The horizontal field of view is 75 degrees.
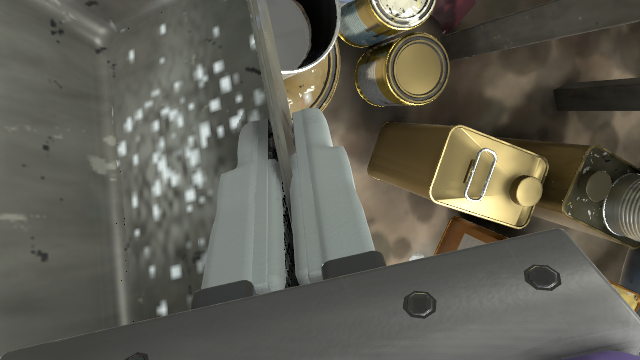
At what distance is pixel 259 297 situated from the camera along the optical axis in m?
0.07

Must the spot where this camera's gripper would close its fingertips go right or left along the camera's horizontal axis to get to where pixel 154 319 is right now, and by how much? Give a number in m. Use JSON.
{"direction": "left", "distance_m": 0.016}

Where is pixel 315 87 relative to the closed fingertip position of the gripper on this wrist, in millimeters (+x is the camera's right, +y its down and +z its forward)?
(6, -87, 296)

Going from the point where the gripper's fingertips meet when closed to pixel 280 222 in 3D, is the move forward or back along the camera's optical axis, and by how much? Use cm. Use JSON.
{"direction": "back", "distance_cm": 5.2}

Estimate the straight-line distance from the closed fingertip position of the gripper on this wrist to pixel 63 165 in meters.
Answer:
0.11

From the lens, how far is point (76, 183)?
18.6 cm

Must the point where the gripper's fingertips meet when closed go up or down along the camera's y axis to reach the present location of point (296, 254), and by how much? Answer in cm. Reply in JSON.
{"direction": "down", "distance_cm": 2.7}

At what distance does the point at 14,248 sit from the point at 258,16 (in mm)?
126

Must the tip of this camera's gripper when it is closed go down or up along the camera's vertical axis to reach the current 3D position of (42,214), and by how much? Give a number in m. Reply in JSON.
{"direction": "down", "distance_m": 0.025}

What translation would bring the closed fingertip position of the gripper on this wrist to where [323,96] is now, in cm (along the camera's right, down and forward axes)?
(1.5, -7.8, 29.9)

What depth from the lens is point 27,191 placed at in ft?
0.55

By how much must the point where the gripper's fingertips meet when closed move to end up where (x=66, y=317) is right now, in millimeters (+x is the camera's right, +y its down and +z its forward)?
(-89, 65, 13)

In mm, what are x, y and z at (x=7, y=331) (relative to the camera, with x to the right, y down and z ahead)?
(-110, 53, 148)

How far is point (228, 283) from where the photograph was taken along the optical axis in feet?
0.27

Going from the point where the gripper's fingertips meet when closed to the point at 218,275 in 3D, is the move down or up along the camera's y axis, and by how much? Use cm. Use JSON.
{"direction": "down", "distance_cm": 3.1}

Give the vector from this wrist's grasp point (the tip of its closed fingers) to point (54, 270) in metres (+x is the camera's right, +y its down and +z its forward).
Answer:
(-0.095, 0.047, 0.014)

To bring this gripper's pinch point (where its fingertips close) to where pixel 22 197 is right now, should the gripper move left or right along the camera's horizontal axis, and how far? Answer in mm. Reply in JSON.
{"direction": "left", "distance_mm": 107}

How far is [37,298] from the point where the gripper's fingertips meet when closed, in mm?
112

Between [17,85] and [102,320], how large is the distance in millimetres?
106

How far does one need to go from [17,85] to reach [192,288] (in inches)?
4.48
